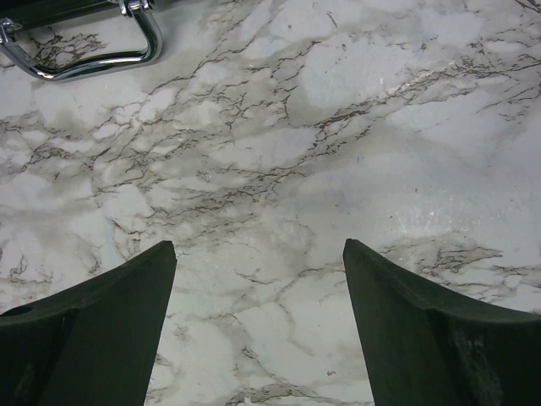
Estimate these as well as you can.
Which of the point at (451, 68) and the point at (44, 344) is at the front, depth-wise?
The point at (44, 344)
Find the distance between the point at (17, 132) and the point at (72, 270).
12.5cm
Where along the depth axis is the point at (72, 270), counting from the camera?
29.5cm
